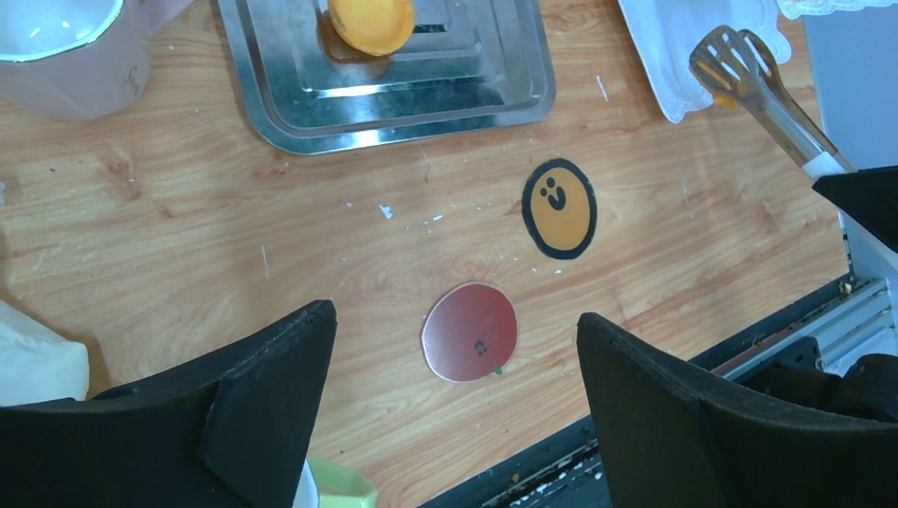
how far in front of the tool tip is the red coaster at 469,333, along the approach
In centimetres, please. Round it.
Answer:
11 centimetres more.
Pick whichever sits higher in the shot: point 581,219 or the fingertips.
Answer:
In the shot, point 581,219 appears higher than the fingertips.
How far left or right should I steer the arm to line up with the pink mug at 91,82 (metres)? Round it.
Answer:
0.17 metres to the left, more or less.
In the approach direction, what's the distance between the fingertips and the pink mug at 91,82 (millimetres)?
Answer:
The pink mug at 91,82: 112 millimetres.
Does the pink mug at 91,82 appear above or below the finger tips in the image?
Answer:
In the image, the pink mug at 91,82 is above the finger tips.
